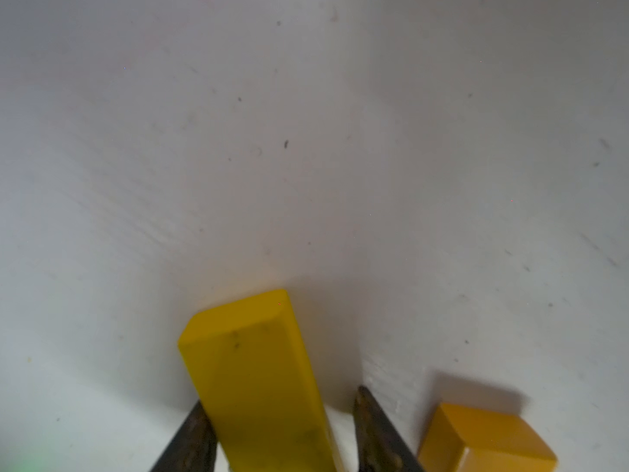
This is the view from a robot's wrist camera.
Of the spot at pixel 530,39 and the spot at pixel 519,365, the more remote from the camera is the spot at pixel 519,365.
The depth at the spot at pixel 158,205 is 7.4 centimeters.
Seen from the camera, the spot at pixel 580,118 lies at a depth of 7.8 centimeters.
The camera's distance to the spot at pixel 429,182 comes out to 7.9 centimeters.
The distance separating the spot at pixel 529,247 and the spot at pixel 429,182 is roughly 3.3 centimeters.
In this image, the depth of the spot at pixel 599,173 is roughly 8.2 centimeters.
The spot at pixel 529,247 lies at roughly 8.6 centimeters from the camera.
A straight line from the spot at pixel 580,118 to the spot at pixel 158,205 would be 10.7 centimeters long.
